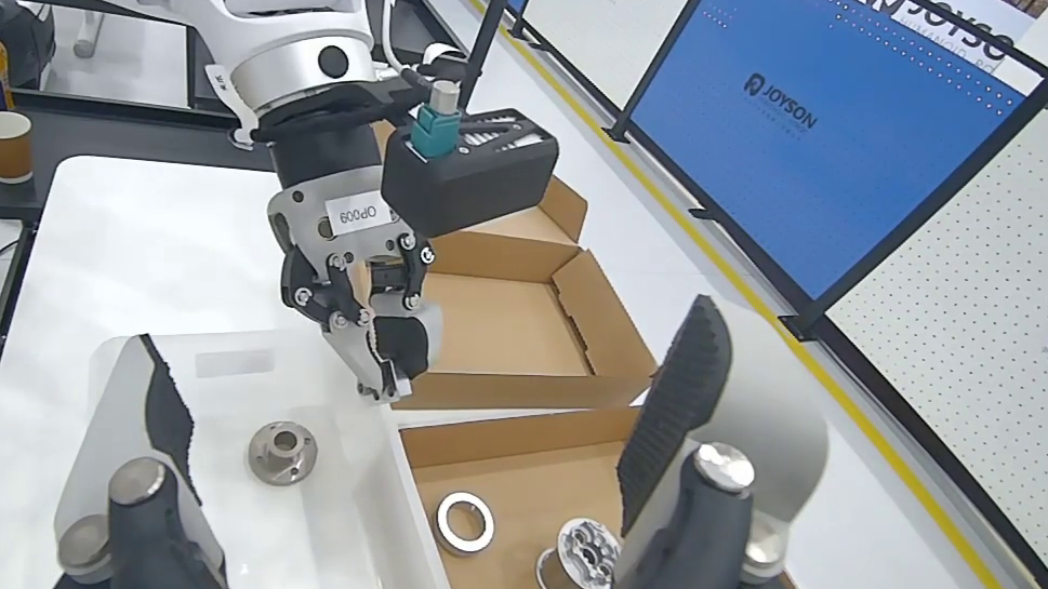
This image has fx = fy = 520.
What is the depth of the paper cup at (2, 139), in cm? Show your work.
Actual size ≈ 9.2 cm
Edge pixels: (1, 111), (4, 182)
Size in the image = sqrt((4 - 1)^2 + (182 - 111)^2) = 71 px
Depth = focal length * actual size / size in the image = 520 * 9.2 / 71 = 67.4 cm
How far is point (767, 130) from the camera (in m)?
1.349
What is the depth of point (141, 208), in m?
0.528
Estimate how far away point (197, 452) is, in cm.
39.4
